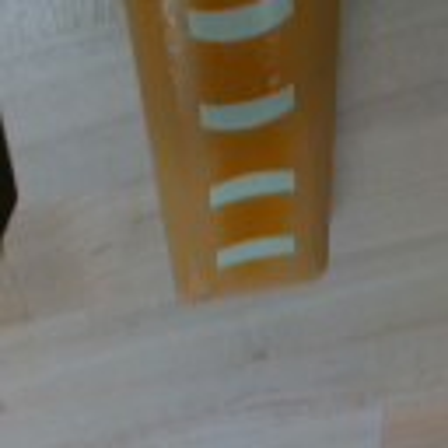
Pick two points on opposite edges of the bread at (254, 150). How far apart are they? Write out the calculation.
Real span ≈ 4.5 cm
Opposite edges: (152, 150), (330, 150)
Span in the image = 330 − 152 = 178 px
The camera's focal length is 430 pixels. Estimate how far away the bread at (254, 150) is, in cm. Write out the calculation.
Depth = focal length × real span / span in the image = 430 × 4.5 / 178 = 10.9 cm
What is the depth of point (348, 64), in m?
0.118
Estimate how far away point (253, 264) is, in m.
0.116
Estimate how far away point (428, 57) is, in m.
0.119
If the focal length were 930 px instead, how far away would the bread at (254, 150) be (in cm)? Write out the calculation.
Depth = focal length × real span / span in the image = 930 × 4.5 / 178 = 23.5 cm
